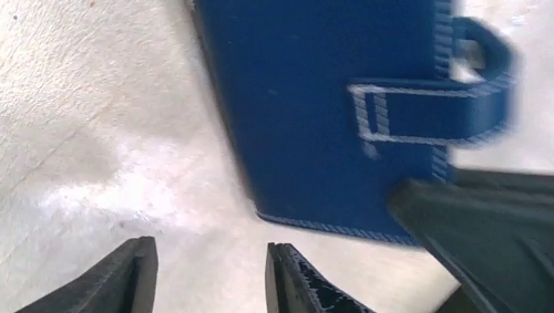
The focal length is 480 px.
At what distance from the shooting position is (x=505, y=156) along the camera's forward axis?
0.28 metres

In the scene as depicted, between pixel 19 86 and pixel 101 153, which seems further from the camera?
pixel 101 153

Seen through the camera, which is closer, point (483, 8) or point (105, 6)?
point (105, 6)

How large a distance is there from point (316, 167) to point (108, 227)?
0.262ft

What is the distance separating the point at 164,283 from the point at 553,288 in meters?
0.14

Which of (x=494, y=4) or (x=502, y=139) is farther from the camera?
(x=502, y=139)

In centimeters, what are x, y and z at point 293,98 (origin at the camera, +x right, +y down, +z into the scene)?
(0.5, -1.9, 16.0)

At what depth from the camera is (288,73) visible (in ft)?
0.51

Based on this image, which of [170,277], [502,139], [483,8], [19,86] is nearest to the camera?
[19,86]

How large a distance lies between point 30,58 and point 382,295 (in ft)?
0.74

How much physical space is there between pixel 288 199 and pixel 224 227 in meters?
0.03

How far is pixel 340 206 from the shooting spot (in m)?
0.18

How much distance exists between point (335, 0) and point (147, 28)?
6.0 cm

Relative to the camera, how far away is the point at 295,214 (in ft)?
0.62

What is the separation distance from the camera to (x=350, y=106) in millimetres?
154

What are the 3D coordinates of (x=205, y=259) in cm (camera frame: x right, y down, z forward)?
(-3.1, 4.4, 20.2)

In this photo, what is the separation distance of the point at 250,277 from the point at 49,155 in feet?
0.36

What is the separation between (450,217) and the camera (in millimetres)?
150

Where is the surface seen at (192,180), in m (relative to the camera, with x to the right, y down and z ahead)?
(-0.033, 0.010, 0.183)

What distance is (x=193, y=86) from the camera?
168mm

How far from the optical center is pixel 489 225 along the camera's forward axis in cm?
14.5

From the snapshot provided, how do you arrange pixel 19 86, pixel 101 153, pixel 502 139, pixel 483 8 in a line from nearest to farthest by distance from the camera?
pixel 19 86, pixel 101 153, pixel 483 8, pixel 502 139

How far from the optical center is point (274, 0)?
0.14 m
